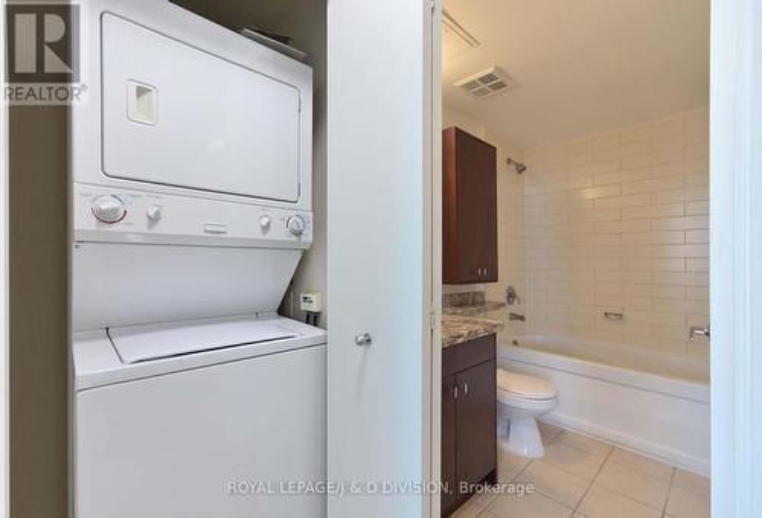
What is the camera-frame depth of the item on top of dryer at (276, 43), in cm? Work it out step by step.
Edge pixels: (241, 29), (306, 57)
Physical size parallel to the image plane ~ 29.3 cm
Size in pixels = sqrt((306 - 241)**2 + (57 - 29)**2) = 71 px
Focal length ~ 350 px
Depth = focal length * physical size / size in pixels = 350 * 29.3 / 71 = 144.4 cm
